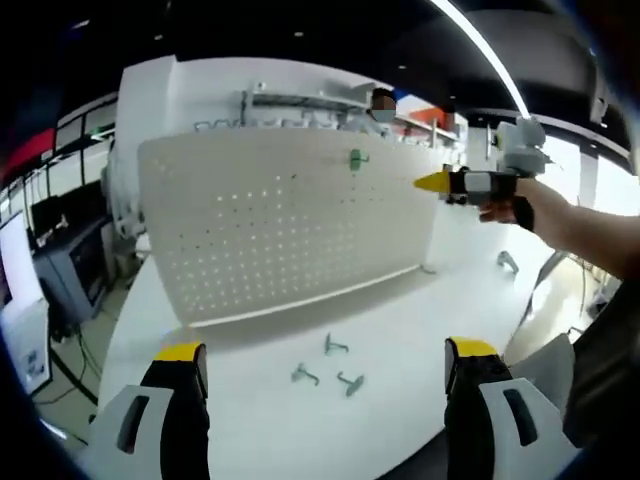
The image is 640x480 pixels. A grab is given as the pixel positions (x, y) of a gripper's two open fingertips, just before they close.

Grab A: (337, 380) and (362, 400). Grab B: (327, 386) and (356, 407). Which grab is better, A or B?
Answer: A

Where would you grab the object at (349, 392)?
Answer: [[338, 377], [365, 398]]

